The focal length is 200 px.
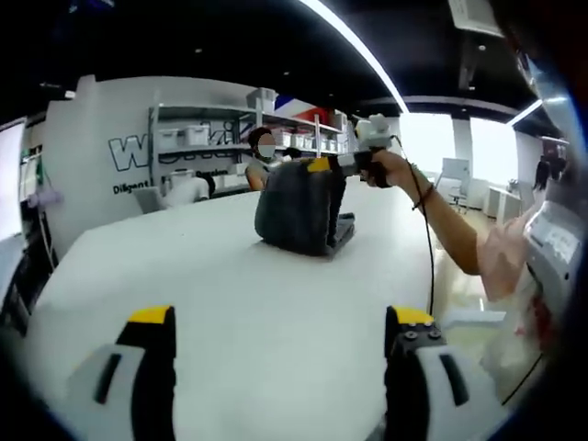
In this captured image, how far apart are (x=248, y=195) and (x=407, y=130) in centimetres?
568.0

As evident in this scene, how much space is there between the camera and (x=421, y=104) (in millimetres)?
3748

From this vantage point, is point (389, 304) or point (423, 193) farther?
point (423, 193)

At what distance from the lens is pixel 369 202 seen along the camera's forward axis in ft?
2.726

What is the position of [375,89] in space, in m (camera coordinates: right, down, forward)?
(2.142, -3.165, 3.539)

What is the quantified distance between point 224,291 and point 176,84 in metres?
3.233

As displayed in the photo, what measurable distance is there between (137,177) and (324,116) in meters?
4.910

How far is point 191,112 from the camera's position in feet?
6.825

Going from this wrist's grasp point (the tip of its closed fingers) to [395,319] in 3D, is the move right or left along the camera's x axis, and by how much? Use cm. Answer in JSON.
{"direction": "right", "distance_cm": 6.3}

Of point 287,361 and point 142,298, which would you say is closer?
point 287,361

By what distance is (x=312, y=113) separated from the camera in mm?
4672

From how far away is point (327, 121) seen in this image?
500.8 cm

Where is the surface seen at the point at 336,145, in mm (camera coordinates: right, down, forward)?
(1265, -1897, 4573)

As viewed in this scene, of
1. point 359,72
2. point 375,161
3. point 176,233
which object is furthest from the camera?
point 359,72

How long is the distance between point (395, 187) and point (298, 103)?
397.4 centimetres

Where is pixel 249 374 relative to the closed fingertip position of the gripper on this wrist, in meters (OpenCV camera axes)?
(-0.032, 0.093, 0.009)

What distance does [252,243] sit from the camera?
44.8cm

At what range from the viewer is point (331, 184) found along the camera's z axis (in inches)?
13.98

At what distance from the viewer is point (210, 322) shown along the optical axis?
199 millimetres

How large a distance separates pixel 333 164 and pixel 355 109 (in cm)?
591.2

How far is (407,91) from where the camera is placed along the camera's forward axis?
330.1 centimetres

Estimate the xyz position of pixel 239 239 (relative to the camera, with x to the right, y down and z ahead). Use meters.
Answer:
(-0.120, 0.049, 0.472)

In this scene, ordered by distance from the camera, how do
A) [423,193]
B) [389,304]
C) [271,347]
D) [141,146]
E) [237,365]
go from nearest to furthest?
[237,365], [271,347], [389,304], [423,193], [141,146]

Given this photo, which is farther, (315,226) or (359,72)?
(359,72)

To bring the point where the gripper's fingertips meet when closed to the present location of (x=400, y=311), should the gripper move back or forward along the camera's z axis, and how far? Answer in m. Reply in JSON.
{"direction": "back", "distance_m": 0.035}

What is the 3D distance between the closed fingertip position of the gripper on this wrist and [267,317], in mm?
114

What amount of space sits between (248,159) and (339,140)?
2.899m
